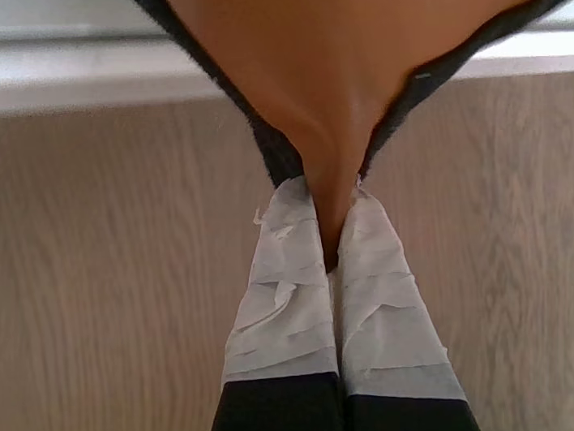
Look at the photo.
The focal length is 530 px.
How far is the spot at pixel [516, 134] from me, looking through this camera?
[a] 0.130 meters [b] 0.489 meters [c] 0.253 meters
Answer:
b
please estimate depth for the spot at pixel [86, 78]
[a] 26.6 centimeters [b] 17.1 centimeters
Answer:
a
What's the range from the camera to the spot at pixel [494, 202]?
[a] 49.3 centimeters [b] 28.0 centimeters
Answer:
a
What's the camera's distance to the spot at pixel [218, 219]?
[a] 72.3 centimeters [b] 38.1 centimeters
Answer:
b
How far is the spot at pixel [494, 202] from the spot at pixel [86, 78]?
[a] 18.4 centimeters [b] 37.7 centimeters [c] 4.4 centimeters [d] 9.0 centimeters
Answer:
b
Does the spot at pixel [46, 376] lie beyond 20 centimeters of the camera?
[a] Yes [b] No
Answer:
a
